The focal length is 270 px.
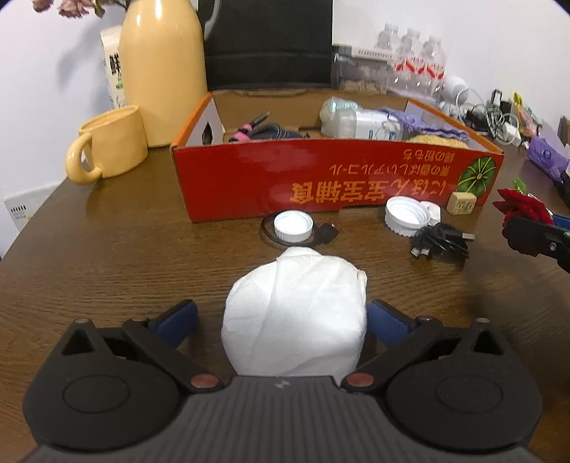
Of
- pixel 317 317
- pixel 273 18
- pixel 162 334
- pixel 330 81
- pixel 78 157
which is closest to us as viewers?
pixel 162 334

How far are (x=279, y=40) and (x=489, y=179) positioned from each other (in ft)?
1.39

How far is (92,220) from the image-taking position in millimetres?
232

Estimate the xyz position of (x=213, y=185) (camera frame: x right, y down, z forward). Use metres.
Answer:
(-0.053, -0.040, 0.196)

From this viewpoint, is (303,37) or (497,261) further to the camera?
(303,37)

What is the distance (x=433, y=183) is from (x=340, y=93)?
0.742 feet

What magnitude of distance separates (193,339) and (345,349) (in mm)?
87

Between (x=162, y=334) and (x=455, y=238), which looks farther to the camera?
(x=455, y=238)

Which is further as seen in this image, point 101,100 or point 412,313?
point 101,100

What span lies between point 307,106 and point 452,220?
267mm

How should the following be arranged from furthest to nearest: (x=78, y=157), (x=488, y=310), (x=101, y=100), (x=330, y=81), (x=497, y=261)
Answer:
(x=101, y=100) → (x=330, y=81) → (x=78, y=157) → (x=497, y=261) → (x=488, y=310)

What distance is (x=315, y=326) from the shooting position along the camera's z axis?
120 millimetres

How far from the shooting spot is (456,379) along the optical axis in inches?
1.97

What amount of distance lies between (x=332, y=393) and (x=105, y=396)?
54 mm

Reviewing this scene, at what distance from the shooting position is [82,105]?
1.651 feet

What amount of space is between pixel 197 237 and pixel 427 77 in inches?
25.17

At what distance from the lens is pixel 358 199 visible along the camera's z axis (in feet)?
0.73

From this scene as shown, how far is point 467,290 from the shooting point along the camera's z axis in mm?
164

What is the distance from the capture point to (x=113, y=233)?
215mm

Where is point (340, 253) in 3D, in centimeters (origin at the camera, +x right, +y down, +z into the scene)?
(4.3, 1.2, 19.6)

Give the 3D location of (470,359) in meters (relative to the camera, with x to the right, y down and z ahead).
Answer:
(0.054, 0.035, 0.056)

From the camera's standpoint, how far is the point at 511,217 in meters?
0.12

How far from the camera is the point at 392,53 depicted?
0.38m
